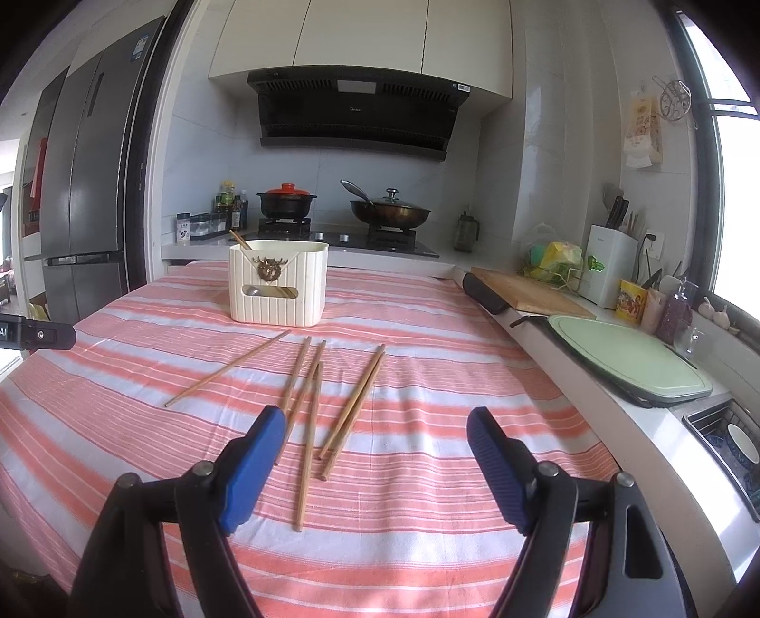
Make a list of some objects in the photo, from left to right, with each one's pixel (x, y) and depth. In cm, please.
- white utensil holder: [280, 283], 44.0 cm
- black pot: [287, 202], 101.7 cm
- wooden chopstick: [306, 470], 21.3 cm
- black range hood: [366, 108], 100.2 cm
- black wok: [388, 211], 99.3 cm
- glass kettle: [467, 232], 127.1 cm
- wooden cutting board: [523, 294], 55.6 cm
- white knife block: [615, 250], 63.0 cm

